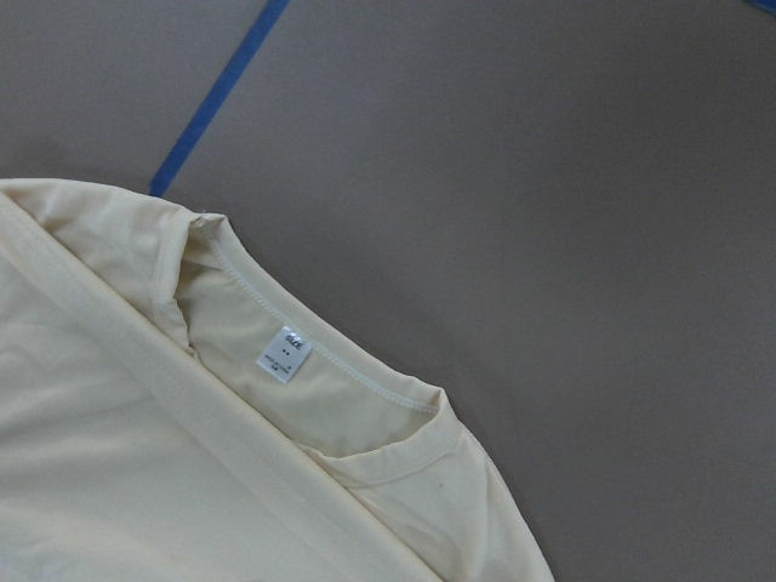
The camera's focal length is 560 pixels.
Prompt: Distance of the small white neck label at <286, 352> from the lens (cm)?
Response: 30.6cm, roughly.

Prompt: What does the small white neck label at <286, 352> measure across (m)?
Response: Around 0.020m, I'd say.

